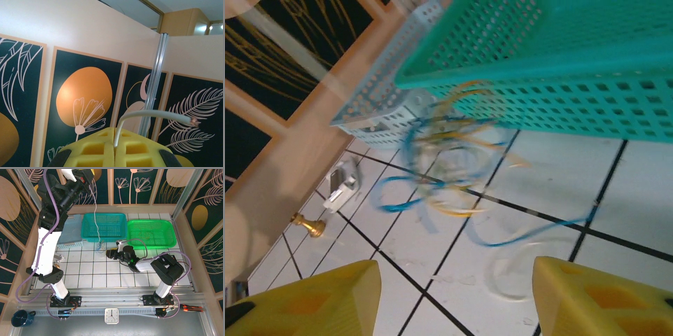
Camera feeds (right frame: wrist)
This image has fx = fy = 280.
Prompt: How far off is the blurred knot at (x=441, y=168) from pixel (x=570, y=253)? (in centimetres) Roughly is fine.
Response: 18

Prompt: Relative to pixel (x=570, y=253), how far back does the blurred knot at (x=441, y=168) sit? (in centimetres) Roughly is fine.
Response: 14

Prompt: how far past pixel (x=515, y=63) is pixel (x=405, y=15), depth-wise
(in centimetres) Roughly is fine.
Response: 53

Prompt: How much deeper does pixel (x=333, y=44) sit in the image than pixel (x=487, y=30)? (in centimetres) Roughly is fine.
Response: 28

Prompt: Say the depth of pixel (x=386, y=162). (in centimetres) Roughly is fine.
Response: 42

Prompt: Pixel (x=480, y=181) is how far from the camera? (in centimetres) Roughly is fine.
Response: 27

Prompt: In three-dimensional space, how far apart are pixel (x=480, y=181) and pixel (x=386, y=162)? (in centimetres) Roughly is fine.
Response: 20

